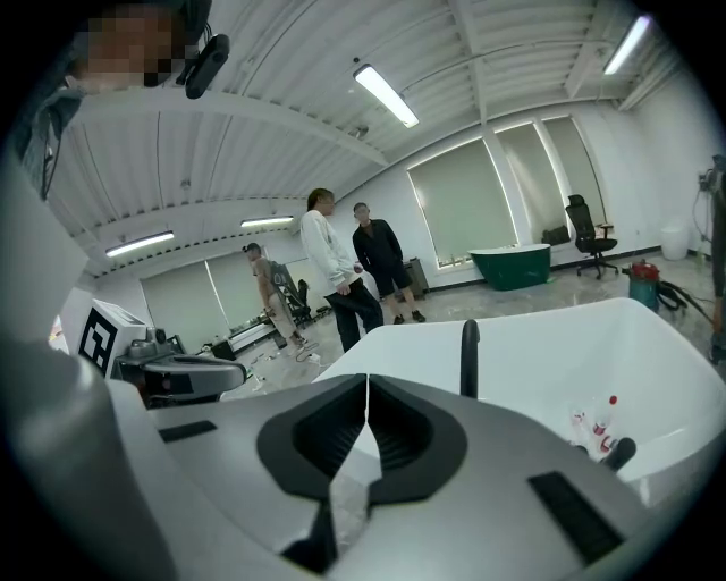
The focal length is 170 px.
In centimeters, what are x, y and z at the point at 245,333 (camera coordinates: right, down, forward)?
(-318.2, 114.6, 391.4)

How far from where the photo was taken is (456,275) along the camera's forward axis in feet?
10.34

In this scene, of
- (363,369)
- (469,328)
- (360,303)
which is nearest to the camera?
(469,328)

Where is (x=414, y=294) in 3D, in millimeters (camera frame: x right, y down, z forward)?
(958, 96, 3322)

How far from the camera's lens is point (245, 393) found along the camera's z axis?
177.4 centimetres

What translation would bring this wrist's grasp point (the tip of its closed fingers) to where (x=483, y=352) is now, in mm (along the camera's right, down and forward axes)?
(474, 196, 476)

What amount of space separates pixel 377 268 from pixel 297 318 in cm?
283.3

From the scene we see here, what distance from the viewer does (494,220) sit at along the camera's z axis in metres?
2.57

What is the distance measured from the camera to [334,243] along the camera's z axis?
1.32 m

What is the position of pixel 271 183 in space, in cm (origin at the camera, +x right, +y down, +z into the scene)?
(-167.0, -188.1, 252.3)

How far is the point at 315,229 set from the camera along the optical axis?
1201 mm

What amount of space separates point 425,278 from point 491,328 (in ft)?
9.55

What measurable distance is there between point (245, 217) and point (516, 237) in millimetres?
5565

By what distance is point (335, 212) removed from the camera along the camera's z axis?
4.21m

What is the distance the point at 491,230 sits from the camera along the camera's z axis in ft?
8.67

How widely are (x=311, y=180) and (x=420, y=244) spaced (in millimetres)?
2558

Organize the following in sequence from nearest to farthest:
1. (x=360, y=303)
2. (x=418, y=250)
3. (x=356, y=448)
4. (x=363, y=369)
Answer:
(x=356, y=448) → (x=363, y=369) → (x=360, y=303) → (x=418, y=250)

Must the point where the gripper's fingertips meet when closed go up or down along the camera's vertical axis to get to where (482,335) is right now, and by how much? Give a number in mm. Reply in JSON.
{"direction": "down", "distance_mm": 165}

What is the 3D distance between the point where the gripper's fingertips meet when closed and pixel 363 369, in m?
0.70

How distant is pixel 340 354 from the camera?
86.81 inches

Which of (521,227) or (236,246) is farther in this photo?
(236,246)

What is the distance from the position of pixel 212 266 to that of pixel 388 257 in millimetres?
4707

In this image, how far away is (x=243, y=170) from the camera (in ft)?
6.18

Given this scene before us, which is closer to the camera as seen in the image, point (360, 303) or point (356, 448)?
point (356, 448)

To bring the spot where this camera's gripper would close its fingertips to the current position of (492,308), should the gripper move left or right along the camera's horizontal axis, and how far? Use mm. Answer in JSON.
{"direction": "right", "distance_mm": 1656}

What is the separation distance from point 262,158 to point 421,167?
111.79 inches

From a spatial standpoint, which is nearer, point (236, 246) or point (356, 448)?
point (356, 448)
